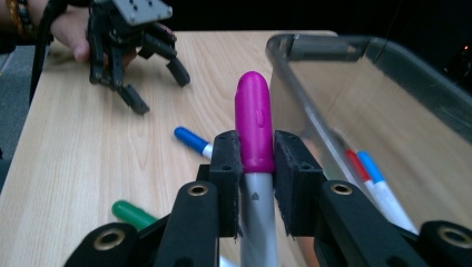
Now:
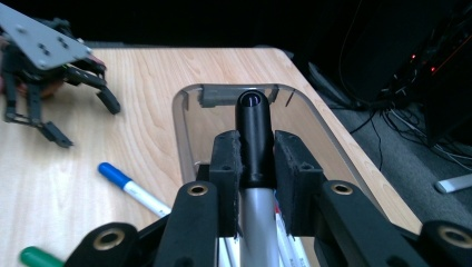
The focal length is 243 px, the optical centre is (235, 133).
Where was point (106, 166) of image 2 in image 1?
[182, 130]
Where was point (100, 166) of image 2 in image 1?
[176, 130]
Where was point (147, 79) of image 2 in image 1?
[208, 57]
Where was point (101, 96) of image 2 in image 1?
[171, 66]
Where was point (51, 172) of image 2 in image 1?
[130, 136]
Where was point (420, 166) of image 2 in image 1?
out of view
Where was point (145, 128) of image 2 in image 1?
[212, 99]
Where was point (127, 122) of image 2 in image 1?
[195, 94]
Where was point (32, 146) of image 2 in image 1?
[110, 112]
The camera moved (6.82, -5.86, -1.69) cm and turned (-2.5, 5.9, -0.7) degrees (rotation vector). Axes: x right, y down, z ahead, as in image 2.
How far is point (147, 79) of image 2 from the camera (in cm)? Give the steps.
Same point in image 1: (208, 57)
Lens distortion: small
Without the rotation = (208, 57) rotated by (2.5, -5.9, 0.7) degrees = (183, 43)
Shift in x = 183 - 147 = 36 px
Pixels from centre = 183 - 235 = -52 px
Depth = (focal length × move right - pixels from centre × move ahead) / shift = (243 × 6.82 - (-52) × (-1.69)) / 36 = (1657.26 - 87.88) / 36 = 1569.38 / 36 = 43.6 cm
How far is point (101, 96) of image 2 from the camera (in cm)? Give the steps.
Same point in image 1: (171, 66)
Lens distortion: small
Without the rotation = (171, 66) rotated by (2.5, -5.9, 0.7) degrees = (143, 51)
Shift in y = 51 - 96 = -45 px
Pixels from centre = 51 - 133 = -82 px
Depth = (focal length × move down - pixels from centre × move ahead) / shift = (243 × (-5.86) - (-82) × (-1.69)) / (-45) = (-1423.98 - 138.58) / (-45) = -1562.56 / (-45) = 34.7 cm
